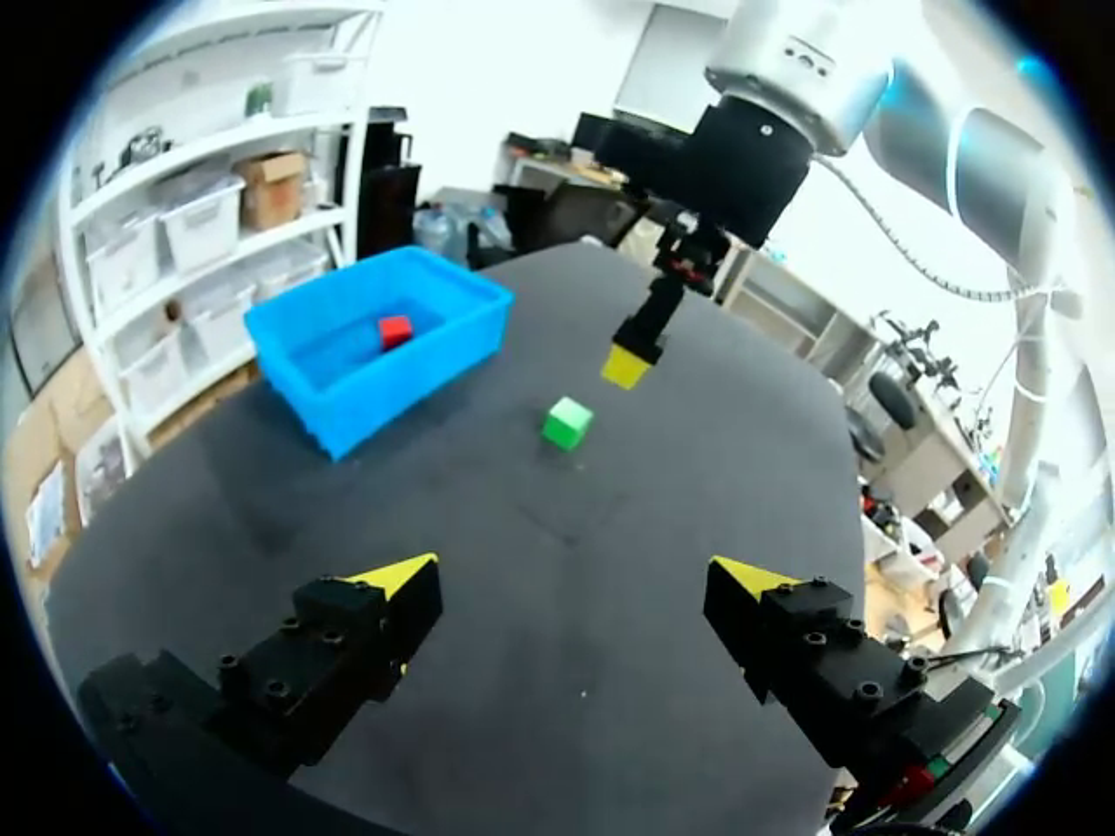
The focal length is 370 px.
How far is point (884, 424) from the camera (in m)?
1.645
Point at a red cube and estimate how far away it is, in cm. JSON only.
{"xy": [396, 330], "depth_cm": 32.1}
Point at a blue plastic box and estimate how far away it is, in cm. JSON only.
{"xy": [316, 335], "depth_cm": 31.4}
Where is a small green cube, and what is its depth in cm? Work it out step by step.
Location: (567, 422)
Edge pixels: (556, 444), (577, 402)
Span in the image = sqrt((577 - 556)^2 + (444 - 402)^2) = 47 px
Real span ≈ 4.1 cm
Depth = focal length * real span / span in the image = 370 * 4.1 / 47 = 32.3 cm
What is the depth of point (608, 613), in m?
0.233
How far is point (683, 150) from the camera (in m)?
0.143
